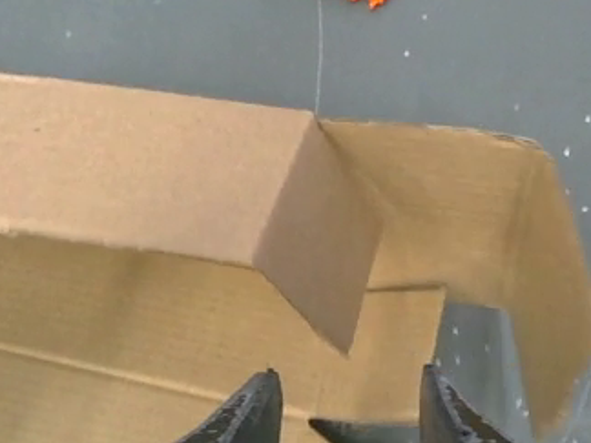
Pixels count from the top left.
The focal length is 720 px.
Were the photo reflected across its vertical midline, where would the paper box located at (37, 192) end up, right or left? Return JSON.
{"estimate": "right"}
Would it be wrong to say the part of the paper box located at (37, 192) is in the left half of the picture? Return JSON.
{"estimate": "no"}
